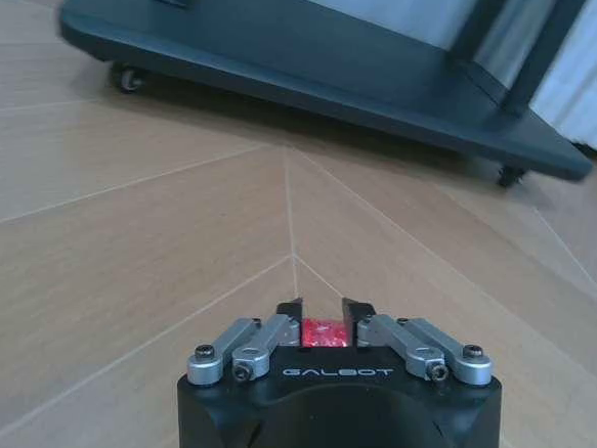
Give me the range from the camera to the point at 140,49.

About 0.392 metres

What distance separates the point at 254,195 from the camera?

About 0.413 metres

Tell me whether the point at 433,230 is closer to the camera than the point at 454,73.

Yes

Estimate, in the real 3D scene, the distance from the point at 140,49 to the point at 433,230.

About 0.373 metres

